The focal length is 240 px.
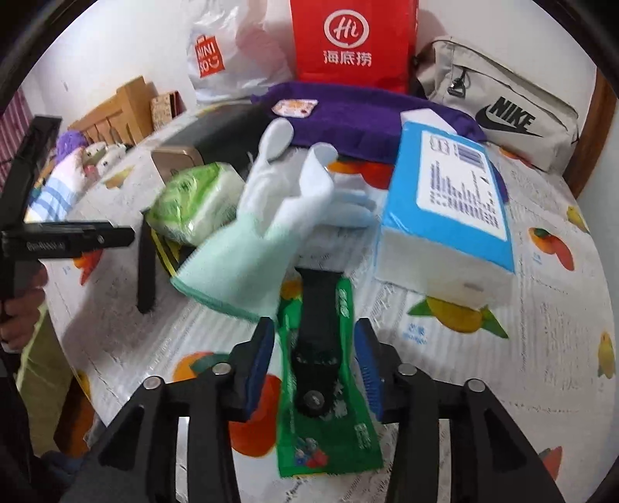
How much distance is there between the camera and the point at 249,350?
0.283 feet

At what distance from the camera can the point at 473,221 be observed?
116 millimetres

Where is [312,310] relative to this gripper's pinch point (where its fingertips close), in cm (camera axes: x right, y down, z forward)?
(-0.3, -0.8, 1.1)

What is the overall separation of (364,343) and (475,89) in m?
0.444

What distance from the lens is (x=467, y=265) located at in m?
0.113

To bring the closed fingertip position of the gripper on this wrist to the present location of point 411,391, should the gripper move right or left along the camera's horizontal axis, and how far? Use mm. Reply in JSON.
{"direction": "right", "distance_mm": 30}

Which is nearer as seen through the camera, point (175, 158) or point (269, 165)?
point (269, 165)

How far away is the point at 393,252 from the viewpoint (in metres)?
0.132

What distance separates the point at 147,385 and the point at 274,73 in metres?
0.543

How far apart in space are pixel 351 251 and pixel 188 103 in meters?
0.883

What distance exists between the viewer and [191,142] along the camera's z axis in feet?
0.587

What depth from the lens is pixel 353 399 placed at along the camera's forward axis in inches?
4.30

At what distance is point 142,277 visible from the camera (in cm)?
17.0

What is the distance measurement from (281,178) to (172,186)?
0.265ft

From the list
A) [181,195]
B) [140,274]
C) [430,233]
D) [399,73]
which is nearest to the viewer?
[430,233]

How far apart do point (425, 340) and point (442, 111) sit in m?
0.381

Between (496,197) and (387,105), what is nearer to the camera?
(496,197)

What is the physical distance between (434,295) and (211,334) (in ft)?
0.505

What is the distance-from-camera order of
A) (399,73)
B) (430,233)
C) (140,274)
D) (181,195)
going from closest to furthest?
(430,233) → (181,195) → (140,274) → (399,73)

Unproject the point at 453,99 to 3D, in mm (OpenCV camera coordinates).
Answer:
(242, -286, 291)

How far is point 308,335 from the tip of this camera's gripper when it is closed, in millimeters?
7

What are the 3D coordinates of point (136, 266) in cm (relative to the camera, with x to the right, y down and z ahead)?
(-16.6, 0.3, 17.7)

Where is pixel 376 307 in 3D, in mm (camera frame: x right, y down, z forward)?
(40, 29, 150)

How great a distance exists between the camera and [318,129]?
0.235m

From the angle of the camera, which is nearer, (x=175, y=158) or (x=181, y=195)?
(x=181, y=195)

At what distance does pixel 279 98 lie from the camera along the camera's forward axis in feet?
1.140

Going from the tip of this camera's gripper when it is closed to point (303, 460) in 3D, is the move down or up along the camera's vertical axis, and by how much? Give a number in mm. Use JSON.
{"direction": "down", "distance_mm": 53}
